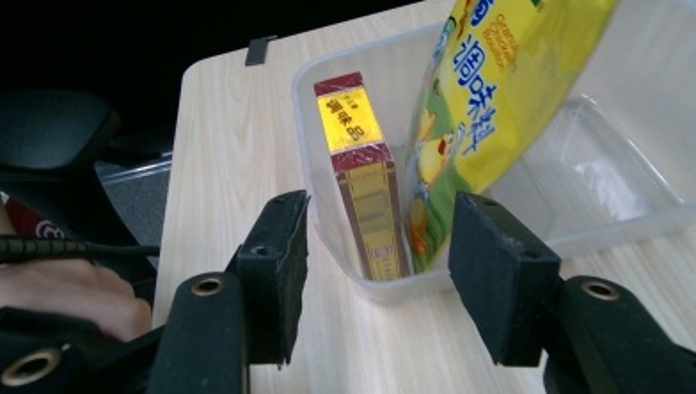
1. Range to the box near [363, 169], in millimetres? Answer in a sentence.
In this image, the depth of the box near [363, 169] is roughly 149 millimetres.
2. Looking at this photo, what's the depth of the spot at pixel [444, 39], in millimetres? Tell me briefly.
The depth of the spot at pixel [444, 39] is 204 millimetres.
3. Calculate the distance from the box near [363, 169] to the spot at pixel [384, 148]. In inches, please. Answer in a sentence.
A straight line from the box near [363, 169] to the spot at pixel [384, 148] would be 0.5 inches long.
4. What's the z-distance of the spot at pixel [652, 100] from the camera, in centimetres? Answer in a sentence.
In camera coordinates, the spot at pixel [652, 100] has a depth of 26.0 centimetres.
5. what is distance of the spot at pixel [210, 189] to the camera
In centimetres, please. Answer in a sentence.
Measured from the camera, the spot at pixel [210, 189] is 32.5 centimetres away.
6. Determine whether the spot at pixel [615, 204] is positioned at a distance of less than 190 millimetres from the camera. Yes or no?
No
